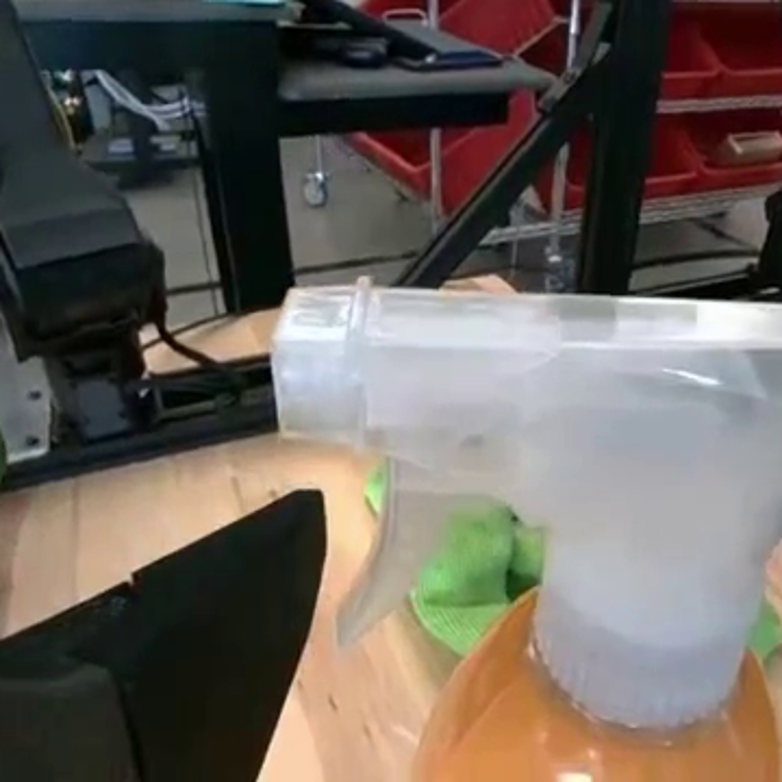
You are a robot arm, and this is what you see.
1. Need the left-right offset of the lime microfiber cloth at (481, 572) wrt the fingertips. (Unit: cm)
left by 1.7 cm
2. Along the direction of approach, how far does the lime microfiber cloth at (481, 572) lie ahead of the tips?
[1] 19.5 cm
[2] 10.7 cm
1
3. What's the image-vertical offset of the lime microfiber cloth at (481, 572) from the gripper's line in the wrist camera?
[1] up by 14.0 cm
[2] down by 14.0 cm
2
